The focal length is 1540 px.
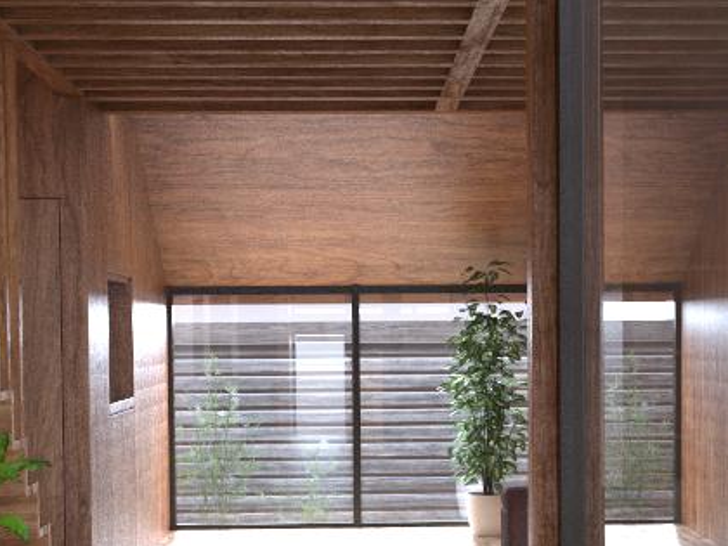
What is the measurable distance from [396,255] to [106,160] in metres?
2.61

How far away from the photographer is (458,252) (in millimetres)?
9559

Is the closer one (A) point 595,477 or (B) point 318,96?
(A) point 595,477

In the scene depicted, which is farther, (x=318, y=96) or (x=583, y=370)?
(x=318, y=96)

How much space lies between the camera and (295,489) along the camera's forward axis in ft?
32.2

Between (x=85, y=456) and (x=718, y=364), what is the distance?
5055 mm

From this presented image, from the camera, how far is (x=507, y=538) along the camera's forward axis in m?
6.51

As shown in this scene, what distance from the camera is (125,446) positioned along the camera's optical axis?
7879 mm

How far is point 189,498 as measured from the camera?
32.2 feet

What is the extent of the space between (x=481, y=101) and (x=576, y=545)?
4195mm

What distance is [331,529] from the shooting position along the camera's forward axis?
9.71 m

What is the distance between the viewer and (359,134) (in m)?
8.58

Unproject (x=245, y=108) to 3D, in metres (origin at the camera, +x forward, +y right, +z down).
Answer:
(7.33, -0.56, -0.77)

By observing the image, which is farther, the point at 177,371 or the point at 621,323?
the point at 177,371

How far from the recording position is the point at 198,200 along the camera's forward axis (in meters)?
9.07

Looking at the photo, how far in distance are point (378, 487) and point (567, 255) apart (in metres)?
6.52

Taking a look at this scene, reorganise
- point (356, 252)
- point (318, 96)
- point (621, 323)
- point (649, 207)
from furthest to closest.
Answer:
point (356, 252), point (318, 96), point (621, 323), point (649, 207)

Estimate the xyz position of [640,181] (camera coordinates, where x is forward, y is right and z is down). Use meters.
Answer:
(2.66, 0.48, -0.16)

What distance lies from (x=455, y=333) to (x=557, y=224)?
6.39 m

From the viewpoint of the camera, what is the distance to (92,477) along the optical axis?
6.84 meters

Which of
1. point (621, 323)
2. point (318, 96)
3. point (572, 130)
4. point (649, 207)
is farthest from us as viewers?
point (318, 96)

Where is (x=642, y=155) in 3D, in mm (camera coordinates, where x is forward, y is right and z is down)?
(2649, 478, -201)

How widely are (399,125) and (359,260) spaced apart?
1.34m
